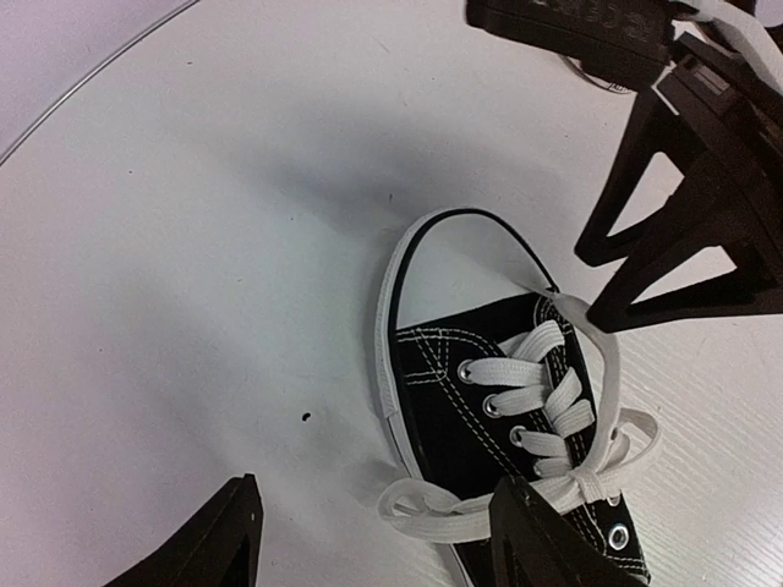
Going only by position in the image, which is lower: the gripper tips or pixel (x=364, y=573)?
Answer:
In the image, pixel (x=364, y=573) appears lower than the gripper tips.
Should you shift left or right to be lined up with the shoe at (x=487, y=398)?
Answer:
I'd say right.
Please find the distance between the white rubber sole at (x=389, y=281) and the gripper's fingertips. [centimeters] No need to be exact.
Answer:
10 centimeters away.
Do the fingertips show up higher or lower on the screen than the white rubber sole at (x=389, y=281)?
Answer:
In the image, the fingertips appear lower than the white rubber sole at (x=389, y=281).
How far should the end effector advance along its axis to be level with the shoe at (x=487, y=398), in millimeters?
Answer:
Close to 55 millimeters.
